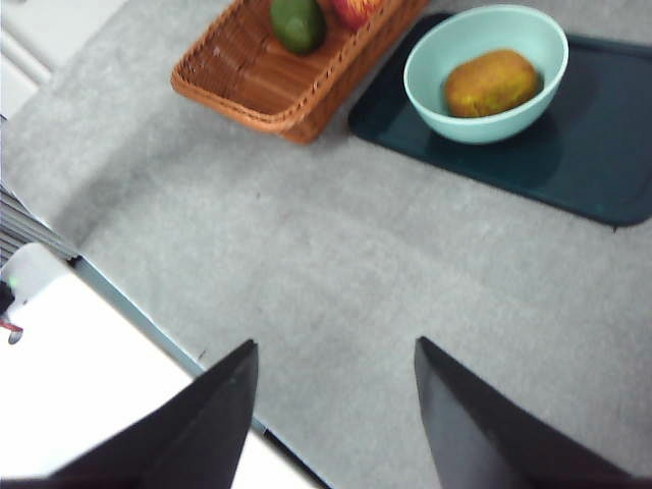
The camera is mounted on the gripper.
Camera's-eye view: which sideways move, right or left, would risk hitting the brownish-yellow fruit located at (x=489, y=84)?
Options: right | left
right
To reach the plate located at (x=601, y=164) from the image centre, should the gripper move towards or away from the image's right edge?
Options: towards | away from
towards
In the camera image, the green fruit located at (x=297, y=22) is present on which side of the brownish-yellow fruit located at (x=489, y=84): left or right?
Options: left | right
left
